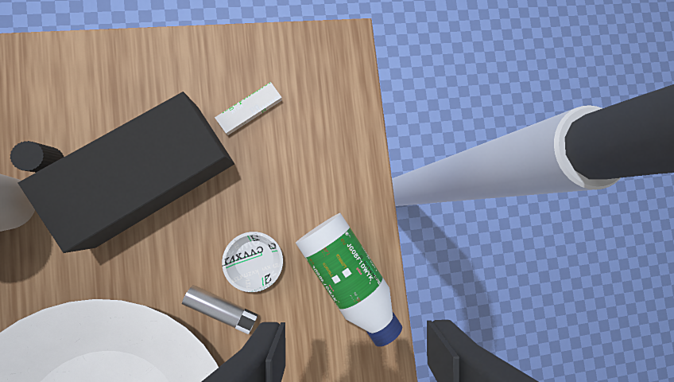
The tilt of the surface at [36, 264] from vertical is 90 deg.
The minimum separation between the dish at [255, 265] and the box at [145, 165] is 6.0 centimetres.
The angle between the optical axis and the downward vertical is 8 deg.
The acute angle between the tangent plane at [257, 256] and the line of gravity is 90 deg.
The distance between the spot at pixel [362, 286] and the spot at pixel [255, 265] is 10.5 centimetres.
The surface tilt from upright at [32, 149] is 90 deg.
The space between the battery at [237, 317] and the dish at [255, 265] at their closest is 1.5 centimetres.
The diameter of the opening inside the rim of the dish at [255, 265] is 4.9 centimetres.
